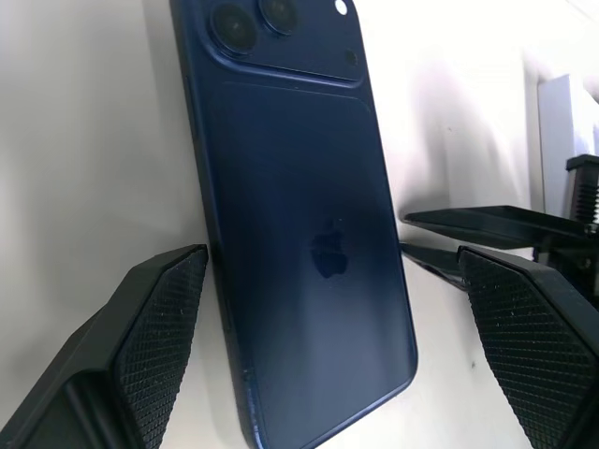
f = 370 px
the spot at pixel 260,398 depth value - 9.1 centimeters
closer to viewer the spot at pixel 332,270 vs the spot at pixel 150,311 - The spot at pixel 150,311
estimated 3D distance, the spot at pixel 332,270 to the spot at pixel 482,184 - 13.4 centimeters
